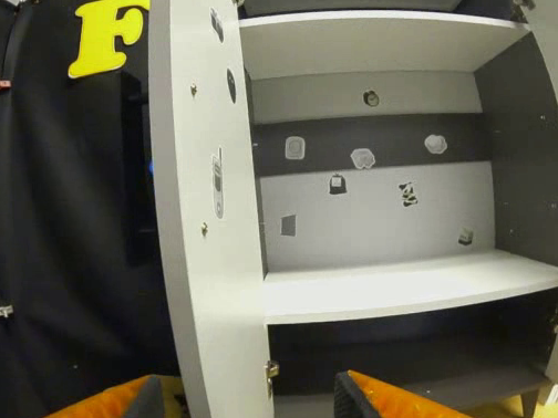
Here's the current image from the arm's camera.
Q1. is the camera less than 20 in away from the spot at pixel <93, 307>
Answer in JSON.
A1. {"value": false}

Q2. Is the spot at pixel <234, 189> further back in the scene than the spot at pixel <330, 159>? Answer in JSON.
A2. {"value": false}

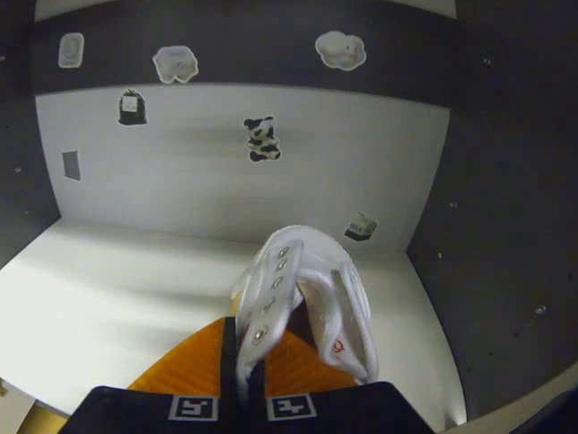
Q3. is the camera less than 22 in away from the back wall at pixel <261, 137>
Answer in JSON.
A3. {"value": true}

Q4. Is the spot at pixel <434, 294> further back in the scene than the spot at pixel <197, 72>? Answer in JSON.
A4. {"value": true}

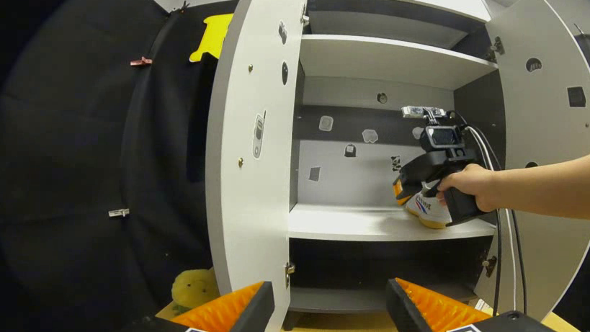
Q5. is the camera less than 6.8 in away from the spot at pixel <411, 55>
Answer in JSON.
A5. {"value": false}

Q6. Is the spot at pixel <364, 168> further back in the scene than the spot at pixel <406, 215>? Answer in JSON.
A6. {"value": true}

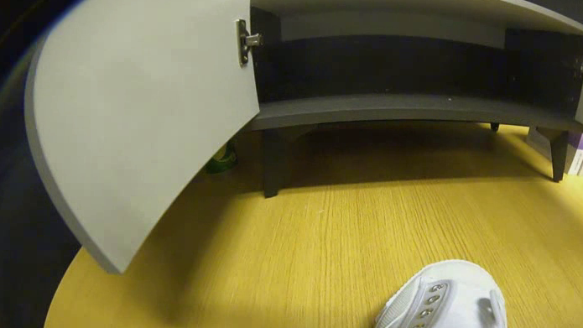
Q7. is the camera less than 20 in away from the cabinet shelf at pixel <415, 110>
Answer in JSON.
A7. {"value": true}

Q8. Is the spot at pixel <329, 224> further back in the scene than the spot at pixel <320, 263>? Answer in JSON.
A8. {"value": true}

